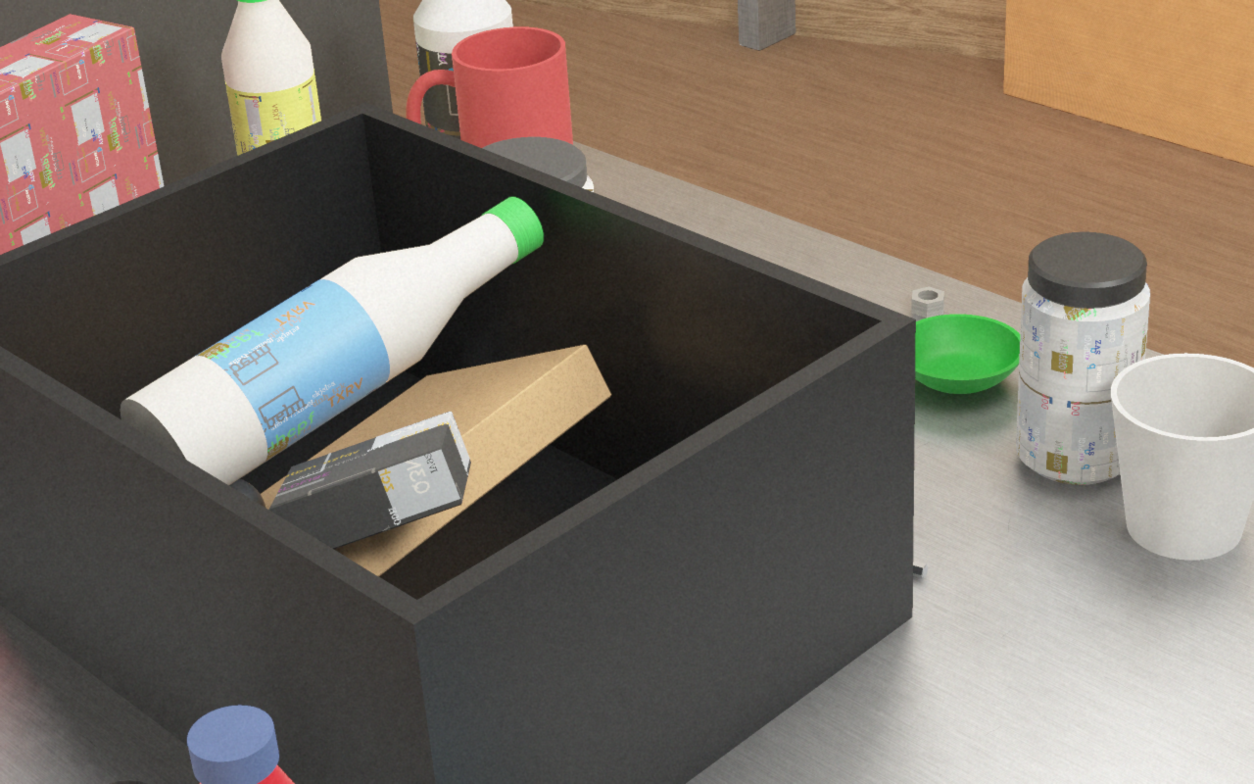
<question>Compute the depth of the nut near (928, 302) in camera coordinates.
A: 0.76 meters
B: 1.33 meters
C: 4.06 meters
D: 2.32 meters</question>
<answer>B</answer>
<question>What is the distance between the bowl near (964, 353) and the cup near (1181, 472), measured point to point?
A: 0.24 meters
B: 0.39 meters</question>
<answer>A</answer>
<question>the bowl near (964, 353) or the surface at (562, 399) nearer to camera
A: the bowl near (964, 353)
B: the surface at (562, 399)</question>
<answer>B</answer>
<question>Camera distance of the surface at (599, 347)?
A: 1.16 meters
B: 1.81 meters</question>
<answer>A</answer>
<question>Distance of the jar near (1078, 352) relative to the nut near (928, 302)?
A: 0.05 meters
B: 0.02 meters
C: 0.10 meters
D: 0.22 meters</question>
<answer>D</answer>
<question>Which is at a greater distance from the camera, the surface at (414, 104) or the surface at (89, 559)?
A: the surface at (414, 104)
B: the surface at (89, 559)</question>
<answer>A</answer>
